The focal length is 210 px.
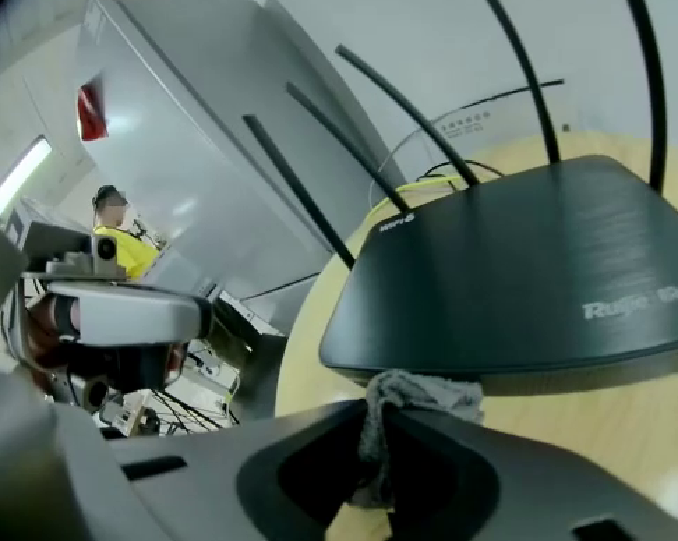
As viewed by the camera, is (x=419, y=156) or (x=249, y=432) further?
(x=419, y=156)

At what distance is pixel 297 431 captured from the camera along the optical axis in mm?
65

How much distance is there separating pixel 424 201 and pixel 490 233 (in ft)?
0.69

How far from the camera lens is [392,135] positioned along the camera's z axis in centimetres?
45.9

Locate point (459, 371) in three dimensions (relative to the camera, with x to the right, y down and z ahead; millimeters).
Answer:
(58, 50, 85)

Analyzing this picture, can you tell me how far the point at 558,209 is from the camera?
0.293ft

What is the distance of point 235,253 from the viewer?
1.681ft

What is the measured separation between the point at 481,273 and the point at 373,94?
1.653 feet

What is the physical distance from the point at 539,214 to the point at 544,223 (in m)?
0.01

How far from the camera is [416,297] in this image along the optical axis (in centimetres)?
12.4

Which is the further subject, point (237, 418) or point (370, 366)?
point (237, 418)

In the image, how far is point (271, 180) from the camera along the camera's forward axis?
1.269 feet

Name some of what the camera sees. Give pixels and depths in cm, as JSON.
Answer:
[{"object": "small crumpled grey cloth", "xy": [417, 393], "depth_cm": 9.3}]

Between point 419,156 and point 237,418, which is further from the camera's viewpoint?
point 237,418

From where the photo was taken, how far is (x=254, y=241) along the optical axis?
0.45 meters

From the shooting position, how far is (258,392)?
2.154 ft

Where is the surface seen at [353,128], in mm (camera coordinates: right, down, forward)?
(36, -500, 680)

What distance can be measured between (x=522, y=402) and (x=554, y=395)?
1.8 centimetres
